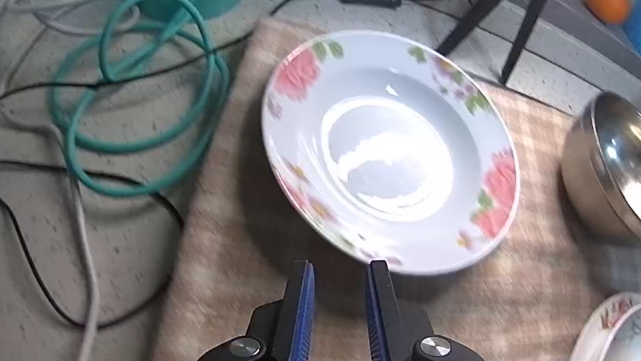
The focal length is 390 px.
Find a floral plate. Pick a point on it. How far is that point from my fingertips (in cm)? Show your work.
Where the fingertips would meet: pixel (338, 272), depth ≈ 13.1 cm
Floral plate: pixel (386, 146), depth ≈ 27.0 cm
Forward = object depth − fingertip depth = 27.0 − 13.1 = 13.9 cm
Right of the fingertips ≈ 3.4 cm
Down from the fingertips ≈ -5.1 cm
Distance = √(forward² + right² + down²) = √(13.9² + 3.4² + (-5.1)²) = 15.2 cm
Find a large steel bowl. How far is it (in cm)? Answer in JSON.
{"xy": [619, 200], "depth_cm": 23.0}
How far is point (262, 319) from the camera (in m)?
0.092
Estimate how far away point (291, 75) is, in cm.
24.1
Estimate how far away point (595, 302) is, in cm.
26.3
